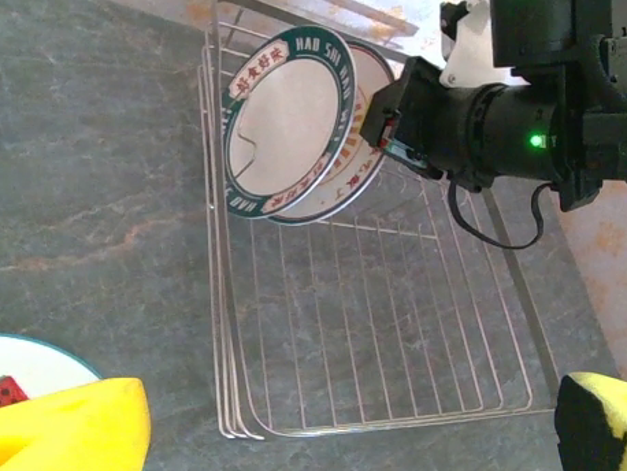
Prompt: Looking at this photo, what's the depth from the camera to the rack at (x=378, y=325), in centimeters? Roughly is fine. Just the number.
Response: 56

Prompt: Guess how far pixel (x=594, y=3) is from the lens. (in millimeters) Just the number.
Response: 252

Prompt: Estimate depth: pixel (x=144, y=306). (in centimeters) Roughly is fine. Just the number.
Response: 44

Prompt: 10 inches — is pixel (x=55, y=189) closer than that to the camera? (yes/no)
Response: No.

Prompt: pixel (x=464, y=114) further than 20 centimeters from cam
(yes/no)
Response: Yes.

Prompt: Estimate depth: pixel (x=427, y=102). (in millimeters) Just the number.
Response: 360

